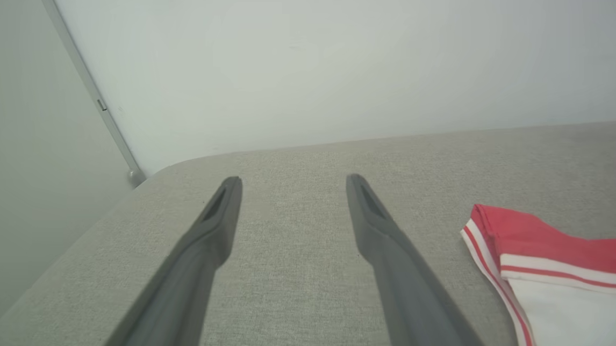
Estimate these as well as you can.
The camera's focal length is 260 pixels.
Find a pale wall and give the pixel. (x=312, y=60)
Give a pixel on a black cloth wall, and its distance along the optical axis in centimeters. No black cloth wall in view.
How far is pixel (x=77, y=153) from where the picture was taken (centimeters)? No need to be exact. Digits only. 66
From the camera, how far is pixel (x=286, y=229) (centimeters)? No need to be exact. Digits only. 30
